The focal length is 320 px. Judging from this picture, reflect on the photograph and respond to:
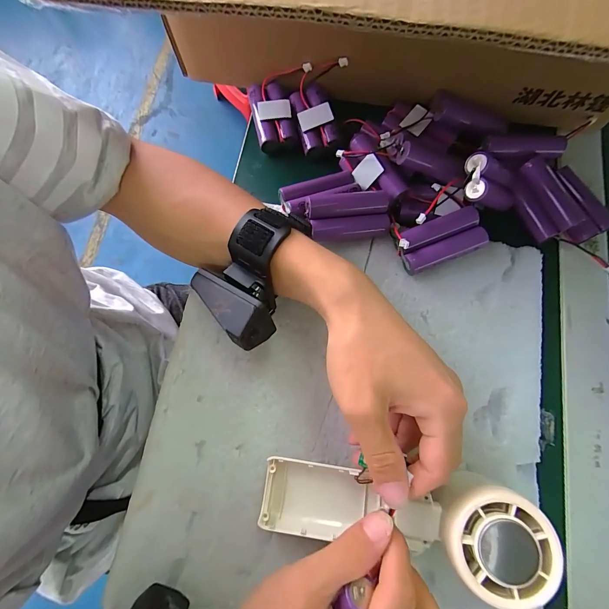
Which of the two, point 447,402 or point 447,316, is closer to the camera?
point 447,402

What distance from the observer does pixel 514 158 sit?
0.941 ft

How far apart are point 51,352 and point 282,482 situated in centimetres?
18.8

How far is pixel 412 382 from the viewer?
16.7 cm

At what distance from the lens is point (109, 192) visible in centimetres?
24.1

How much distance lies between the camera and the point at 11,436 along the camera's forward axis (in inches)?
7.84

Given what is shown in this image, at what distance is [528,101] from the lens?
289mm

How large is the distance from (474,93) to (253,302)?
0.881 feet

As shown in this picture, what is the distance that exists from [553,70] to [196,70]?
0.310 metres

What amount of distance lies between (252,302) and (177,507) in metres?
0.152

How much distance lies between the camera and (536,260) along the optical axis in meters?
0.271

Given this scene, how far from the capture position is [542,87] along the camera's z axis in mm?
272

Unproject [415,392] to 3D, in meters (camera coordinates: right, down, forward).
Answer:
(0.057, 0.045, 0.167)

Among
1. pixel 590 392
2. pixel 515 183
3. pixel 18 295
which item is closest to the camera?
pixel 18 295

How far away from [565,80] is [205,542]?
44.5cm

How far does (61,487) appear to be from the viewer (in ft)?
0.774

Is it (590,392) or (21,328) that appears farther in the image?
(590,392)

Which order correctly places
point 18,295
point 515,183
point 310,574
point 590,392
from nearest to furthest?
point 310,574 < point 18,295 < point 590,392 < point 515,183

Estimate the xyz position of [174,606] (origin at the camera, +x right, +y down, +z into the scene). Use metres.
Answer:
(-0.076, 0.177, 0.190)

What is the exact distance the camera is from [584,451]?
244 millimetres

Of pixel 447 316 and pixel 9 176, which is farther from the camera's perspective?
pixel 447 316

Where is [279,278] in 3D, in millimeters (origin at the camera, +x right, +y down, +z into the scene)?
(-16, -17, 213)

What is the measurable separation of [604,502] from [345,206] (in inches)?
11.34
